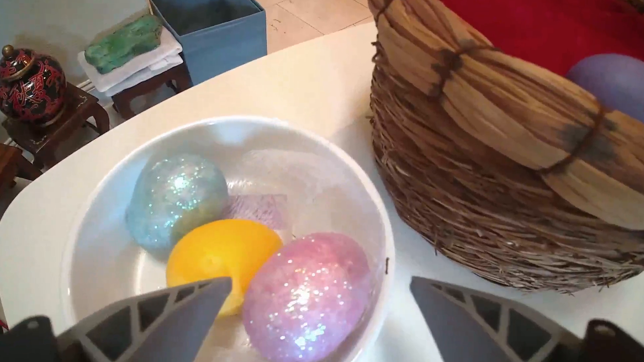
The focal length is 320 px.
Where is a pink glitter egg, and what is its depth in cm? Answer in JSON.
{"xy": [307, 299], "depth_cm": 11.2}
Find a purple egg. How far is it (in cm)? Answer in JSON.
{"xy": [626, 85], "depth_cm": 8.9}
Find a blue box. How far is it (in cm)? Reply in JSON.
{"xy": [213, 17], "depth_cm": 131.7}
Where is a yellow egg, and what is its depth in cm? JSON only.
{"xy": [233, 246], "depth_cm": 12.6}
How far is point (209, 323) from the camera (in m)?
0.104
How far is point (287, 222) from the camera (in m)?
0.175
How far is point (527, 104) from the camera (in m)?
0.084
